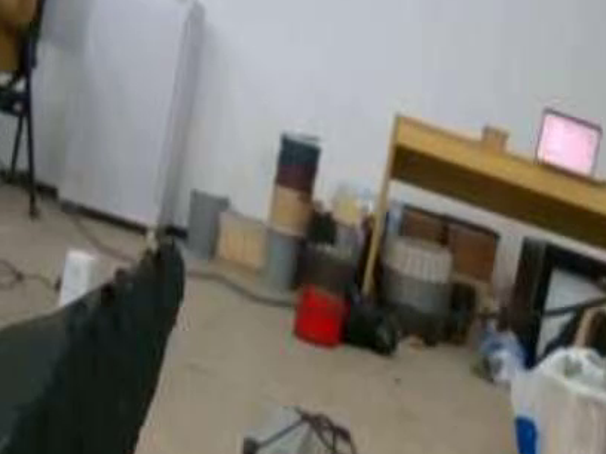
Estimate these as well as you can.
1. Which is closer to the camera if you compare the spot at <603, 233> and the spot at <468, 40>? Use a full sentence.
From the camera's viewpoint, the closer of the spot at <603, 233> and the spot at <468, 40> is the spot at <603, 233>.
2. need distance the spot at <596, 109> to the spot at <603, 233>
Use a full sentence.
The segment joining the spot at <596, 109> and the spot at <603, 233> has a length of 1.07 m.
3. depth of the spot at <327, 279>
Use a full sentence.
In this image, the depth of the spot at <327, 279> is roughly 2.95 m.
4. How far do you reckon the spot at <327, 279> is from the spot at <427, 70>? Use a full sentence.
The real-world distance between the spot at <327, 279> and the spot at <427, 70> is approximately 1.75 m.
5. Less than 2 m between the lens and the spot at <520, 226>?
No
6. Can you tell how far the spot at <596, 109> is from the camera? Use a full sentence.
Seen from the camera, the spot at <596, 109> lies at a depth of 4.26 m.
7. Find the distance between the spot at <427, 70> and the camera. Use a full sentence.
Judging by eye, the spot at <427, 70> is 4.33 m from the camera.
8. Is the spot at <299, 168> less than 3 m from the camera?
No
